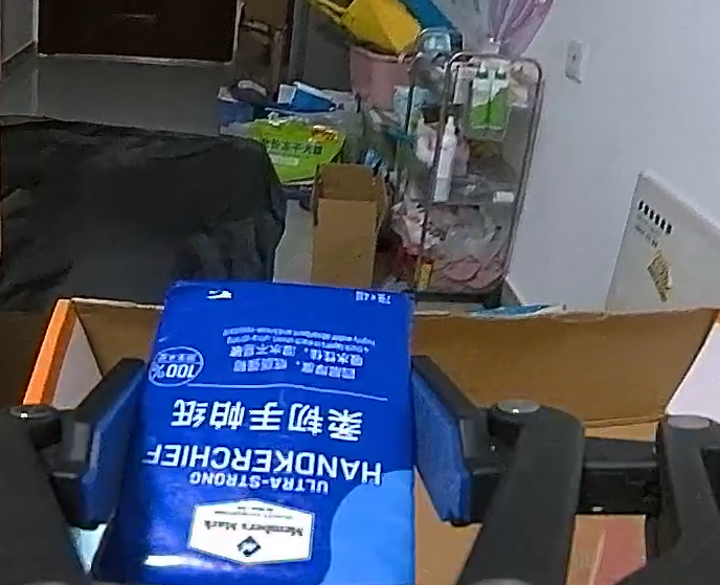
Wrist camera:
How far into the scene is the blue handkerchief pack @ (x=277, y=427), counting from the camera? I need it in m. It's 0.136 m away.
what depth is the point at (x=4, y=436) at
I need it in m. Roughly 0.095 m.
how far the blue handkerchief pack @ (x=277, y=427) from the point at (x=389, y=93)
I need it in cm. Roughly 237.2 cm in a straight line.
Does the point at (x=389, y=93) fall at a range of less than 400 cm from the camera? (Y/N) Y
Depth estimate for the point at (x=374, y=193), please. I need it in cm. 211.3 cm or so.
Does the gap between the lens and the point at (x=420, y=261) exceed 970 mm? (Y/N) Y
